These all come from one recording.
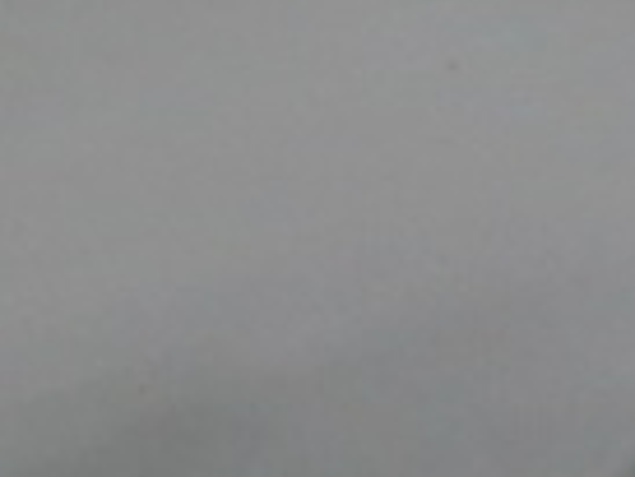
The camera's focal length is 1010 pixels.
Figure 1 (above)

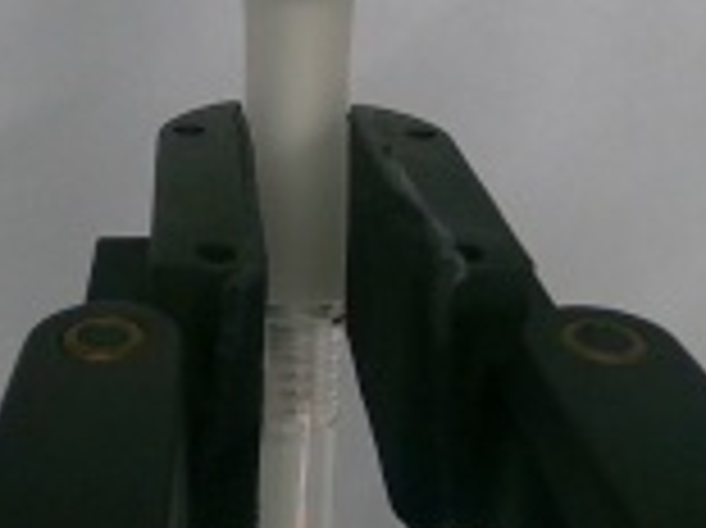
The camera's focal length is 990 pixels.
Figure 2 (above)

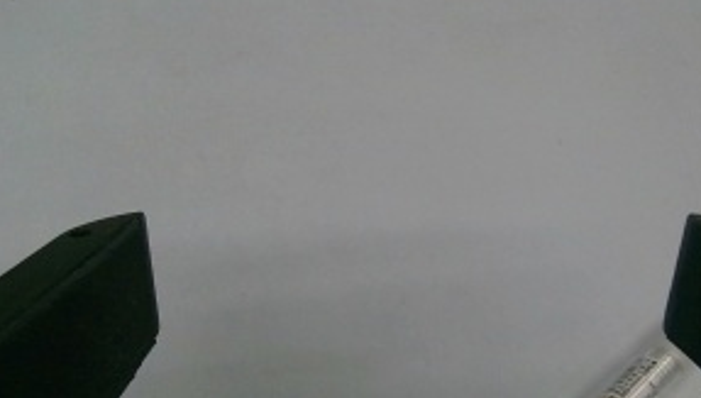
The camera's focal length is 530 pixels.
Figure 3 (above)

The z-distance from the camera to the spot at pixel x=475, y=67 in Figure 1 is 20.7 centimetres.
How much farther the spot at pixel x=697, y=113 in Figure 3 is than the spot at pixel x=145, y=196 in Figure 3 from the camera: 7.4 centimetres.
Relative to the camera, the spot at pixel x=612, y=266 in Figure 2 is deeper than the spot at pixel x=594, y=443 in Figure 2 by 9.9 centimetres.
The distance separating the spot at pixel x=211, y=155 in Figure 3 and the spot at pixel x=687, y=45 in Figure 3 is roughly 25.5 centimetres.
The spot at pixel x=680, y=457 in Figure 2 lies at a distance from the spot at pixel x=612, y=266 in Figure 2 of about 10.2 centimetres.
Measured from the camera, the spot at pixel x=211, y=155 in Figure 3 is 18.4 centimetres away.
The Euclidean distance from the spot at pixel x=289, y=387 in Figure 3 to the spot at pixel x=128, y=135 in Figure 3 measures 10.1 centimetres.
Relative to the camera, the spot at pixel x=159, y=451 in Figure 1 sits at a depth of 15.4 centimetres.
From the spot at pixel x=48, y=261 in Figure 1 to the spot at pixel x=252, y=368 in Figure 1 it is 4.1 centimetres.
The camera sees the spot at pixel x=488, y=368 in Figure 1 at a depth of 16.6 centimetres.
